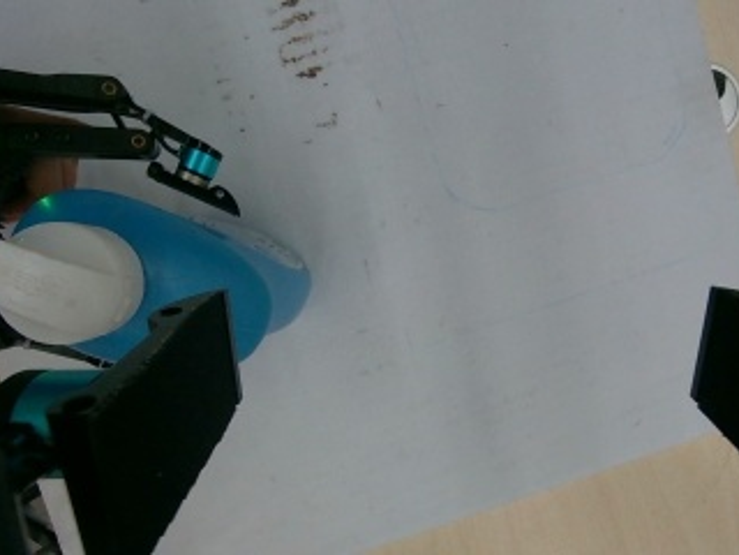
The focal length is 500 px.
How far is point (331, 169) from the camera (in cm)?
32.3
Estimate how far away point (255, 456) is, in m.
0.328
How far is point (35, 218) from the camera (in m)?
0.165
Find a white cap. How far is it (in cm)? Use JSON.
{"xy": [58, 276], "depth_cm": 14.8}
